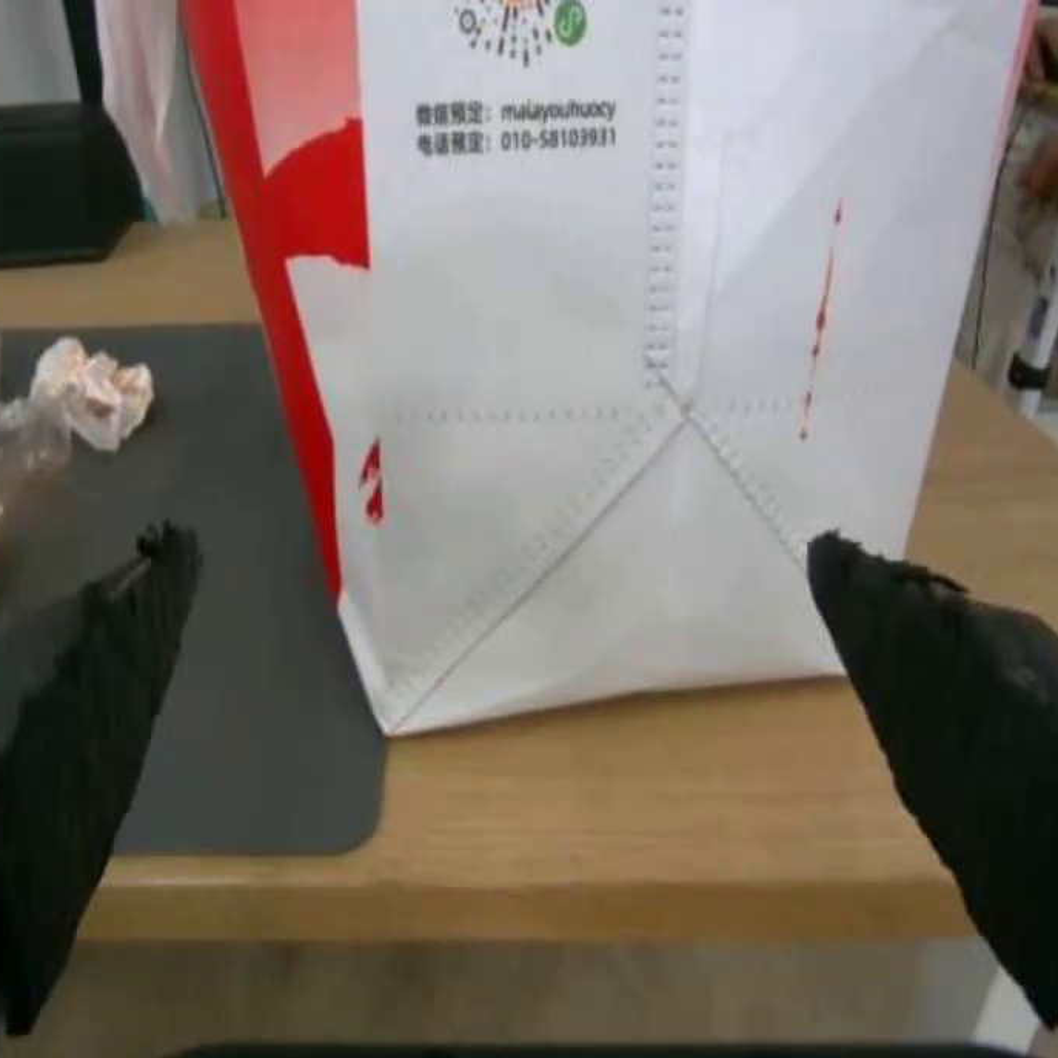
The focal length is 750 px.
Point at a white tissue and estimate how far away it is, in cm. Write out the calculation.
Pixel: (105, 398)
Opposite edges: (34, 375), (146, 416)
Apparent size = √((146 − 34)² + (416 − 375)²) = 119 px
Physical size ≈ 7.8 cm
Depth = focal length × physical size ÷ apparent size = 750 × 7.8 ÷ 119 = 49.2 cm
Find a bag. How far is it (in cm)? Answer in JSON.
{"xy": [609, 271], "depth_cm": 23.0}
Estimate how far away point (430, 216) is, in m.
0.226
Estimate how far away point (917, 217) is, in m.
0.232
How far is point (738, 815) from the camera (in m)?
0.270
